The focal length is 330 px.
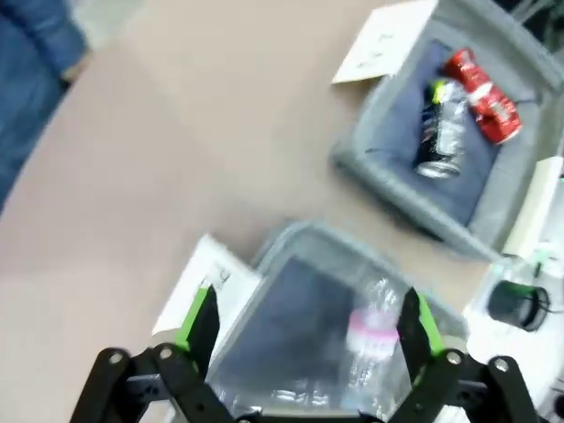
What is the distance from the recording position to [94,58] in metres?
0.371

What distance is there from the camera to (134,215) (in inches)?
14.23

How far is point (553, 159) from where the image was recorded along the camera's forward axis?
28.8cm

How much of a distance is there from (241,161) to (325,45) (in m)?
0.184

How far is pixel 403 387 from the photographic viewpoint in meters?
0.320

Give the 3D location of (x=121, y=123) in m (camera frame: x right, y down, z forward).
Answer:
(-0.197, -0.108, 0.367)

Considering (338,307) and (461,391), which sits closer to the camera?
(461,391)

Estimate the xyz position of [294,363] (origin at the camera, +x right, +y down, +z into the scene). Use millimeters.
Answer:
(15, 174, 354)

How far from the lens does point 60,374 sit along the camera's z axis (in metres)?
0.343

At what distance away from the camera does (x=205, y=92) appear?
1.225ft

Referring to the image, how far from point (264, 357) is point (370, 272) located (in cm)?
15.5

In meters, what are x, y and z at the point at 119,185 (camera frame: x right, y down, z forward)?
(-0.192, -0.031, 0.362)

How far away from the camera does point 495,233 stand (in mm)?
348

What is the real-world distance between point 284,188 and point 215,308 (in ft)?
0.815

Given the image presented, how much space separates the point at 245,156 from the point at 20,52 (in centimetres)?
36.5

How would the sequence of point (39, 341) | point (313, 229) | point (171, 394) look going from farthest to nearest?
point (39, 341)
point (313, 229)
point (171, 394)

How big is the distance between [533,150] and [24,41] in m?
0.713

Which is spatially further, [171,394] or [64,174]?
[64,174]

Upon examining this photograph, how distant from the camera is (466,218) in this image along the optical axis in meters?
0.375

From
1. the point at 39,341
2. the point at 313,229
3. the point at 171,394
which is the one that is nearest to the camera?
the point at 171,394

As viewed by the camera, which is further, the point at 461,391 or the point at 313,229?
the point at 313,229

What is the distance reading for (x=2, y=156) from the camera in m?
0.355

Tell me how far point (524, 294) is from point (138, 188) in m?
0.612
